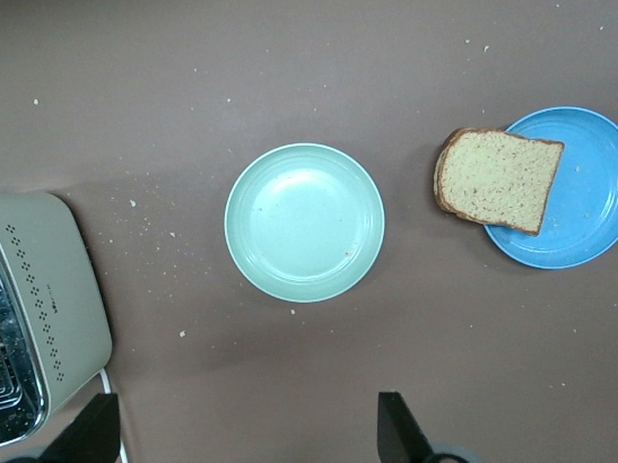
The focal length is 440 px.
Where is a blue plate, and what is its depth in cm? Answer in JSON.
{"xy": [592, 201], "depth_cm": 54.6}
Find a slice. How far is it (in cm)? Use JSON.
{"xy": [494, 174], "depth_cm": 50.5}
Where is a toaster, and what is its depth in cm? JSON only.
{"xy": [5, 274], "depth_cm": 40.0}
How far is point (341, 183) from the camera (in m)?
0.548
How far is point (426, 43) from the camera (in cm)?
53.8
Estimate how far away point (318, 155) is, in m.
0.538
